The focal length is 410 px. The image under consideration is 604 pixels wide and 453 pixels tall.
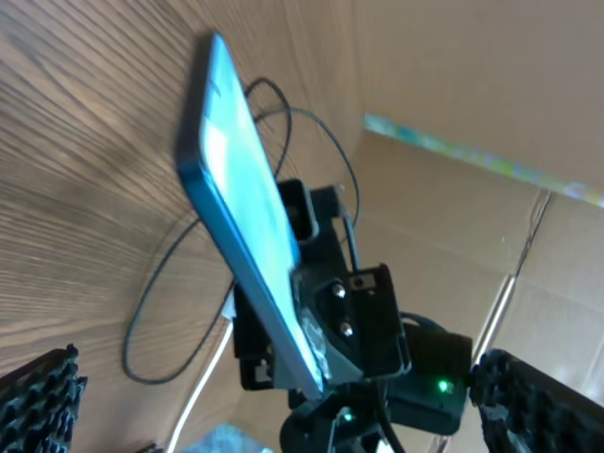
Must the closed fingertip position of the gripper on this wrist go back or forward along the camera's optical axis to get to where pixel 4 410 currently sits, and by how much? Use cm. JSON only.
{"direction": "back", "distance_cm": 2.3}

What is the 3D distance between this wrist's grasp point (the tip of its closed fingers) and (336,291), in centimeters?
12.8

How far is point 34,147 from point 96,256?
115 mm

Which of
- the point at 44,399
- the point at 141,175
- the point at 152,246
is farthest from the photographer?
the point at 152,246

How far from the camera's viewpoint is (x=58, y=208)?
0.892ft

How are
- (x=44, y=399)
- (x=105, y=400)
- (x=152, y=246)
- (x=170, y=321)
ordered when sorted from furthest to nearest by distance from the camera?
(x=170, y=321) > (x=105, y=400) > (x=152, y=246) > (x=44, y=399)

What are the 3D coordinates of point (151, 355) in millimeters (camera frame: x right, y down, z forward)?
(-183, 157, 482)

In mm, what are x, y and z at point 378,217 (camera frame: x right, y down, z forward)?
(184, -23, 1027)

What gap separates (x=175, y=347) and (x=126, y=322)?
14.6 cm

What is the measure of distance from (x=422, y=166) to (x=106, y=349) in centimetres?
85.1

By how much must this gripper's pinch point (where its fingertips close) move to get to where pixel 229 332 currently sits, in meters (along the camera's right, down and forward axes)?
(-0.115, 0.147, 0.594)

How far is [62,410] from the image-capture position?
0.297ft

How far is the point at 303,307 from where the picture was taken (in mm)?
171

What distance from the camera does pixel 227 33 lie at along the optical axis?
0.375 meters

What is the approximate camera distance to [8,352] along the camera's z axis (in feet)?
0.914

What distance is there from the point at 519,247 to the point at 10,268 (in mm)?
965

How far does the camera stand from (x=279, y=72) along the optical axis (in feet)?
1.655

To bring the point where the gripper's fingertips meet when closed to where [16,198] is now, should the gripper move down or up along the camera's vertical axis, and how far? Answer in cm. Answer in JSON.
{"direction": "up", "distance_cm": 5.2}

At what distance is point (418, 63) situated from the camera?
744mm

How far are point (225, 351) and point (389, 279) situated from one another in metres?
0.552

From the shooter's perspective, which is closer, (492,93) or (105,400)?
(105,400)

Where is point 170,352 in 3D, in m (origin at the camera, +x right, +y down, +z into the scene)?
(-0.174, 0.168, 0.526)

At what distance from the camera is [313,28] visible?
549mm

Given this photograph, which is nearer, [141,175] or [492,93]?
[141,175]

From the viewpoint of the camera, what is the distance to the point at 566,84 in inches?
25.79

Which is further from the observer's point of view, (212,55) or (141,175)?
(141,175)
